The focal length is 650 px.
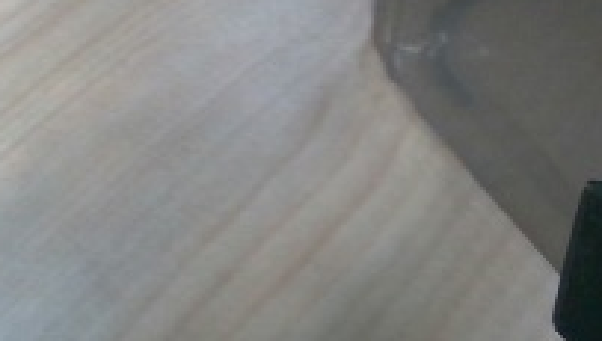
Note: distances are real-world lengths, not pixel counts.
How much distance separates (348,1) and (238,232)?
0.068 metres

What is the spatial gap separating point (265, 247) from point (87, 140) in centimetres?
5.1

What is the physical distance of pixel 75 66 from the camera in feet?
0.523

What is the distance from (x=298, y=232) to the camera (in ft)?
0.482

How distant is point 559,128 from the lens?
0.160 metres

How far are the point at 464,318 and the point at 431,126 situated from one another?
0.147 ft

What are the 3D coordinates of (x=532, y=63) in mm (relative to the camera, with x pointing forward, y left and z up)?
(166, -54, 26)

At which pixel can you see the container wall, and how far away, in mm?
(588, 34), 170 mm

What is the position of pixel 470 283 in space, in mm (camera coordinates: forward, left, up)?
(145, -35, -24)

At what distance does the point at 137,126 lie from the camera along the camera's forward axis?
0.154 metres

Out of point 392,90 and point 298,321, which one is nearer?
point 298,321

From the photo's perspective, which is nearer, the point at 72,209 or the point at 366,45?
the point at 72,209

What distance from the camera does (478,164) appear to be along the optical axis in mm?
156

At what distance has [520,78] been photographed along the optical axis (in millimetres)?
165

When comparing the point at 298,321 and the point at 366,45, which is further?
the point at 366,45

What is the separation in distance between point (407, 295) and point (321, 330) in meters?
0.020

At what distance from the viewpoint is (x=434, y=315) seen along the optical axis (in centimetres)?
14.2

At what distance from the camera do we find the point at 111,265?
5.56 inches
